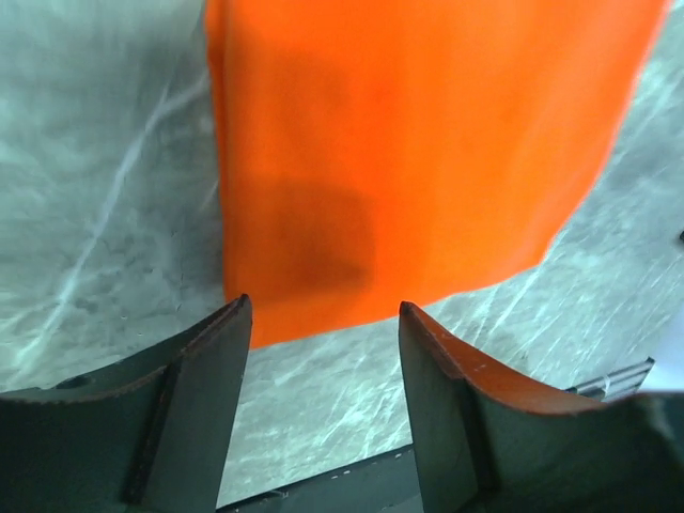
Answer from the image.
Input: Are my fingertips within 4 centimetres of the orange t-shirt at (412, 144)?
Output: no
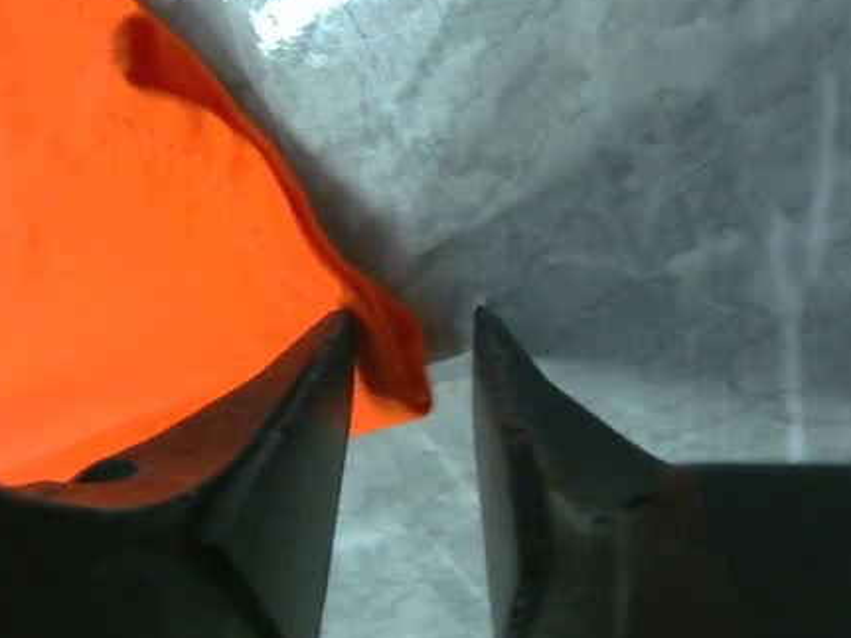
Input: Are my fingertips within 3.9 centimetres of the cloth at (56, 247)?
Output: no
